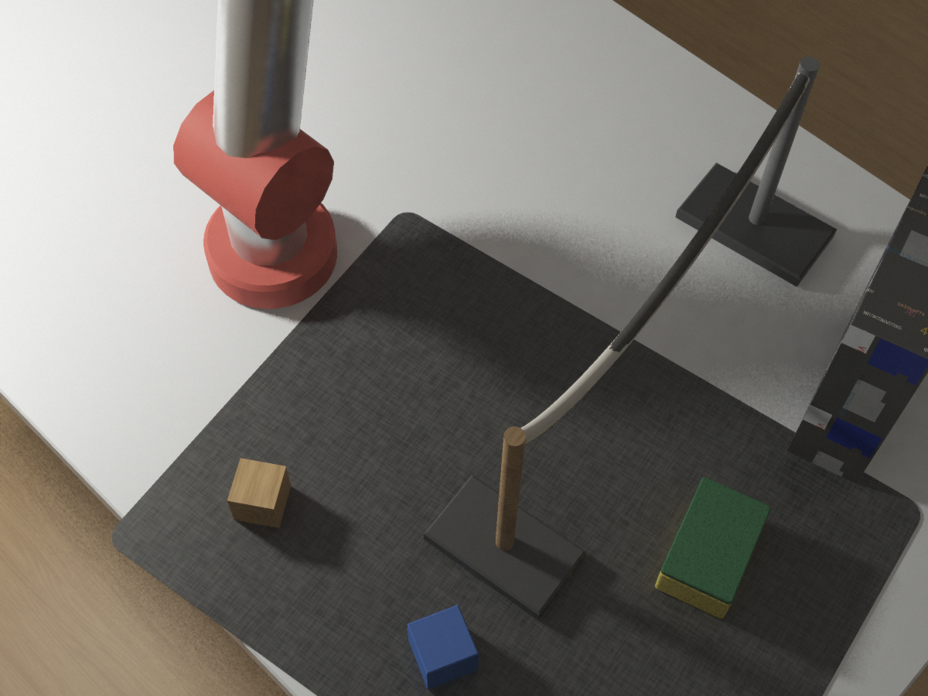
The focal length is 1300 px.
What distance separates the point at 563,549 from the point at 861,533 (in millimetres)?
241

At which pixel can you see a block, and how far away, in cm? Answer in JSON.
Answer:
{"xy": [259, 493], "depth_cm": 100.5}

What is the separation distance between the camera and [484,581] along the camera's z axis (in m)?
1.005

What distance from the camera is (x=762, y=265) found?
1.158 metres

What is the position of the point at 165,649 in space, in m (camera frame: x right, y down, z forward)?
(-0.377, 0.381, 1.634)

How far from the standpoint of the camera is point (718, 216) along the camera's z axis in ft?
3.307

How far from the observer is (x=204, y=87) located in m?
1.265

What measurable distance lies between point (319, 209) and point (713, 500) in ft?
1.402

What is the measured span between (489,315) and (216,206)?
0.910 ft

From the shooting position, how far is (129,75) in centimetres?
127.3

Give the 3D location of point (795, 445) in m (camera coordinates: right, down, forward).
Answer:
(0.270, 0.079, 1.054)

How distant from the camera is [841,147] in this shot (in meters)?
2.059

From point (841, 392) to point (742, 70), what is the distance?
50.63 inches

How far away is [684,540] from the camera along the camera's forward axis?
0.986 meters

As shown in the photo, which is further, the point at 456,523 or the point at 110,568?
the point at 110,568

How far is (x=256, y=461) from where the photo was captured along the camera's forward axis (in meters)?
1.018

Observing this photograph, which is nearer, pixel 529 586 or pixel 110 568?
pixel 529 586

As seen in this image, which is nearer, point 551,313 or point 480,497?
point 480,497
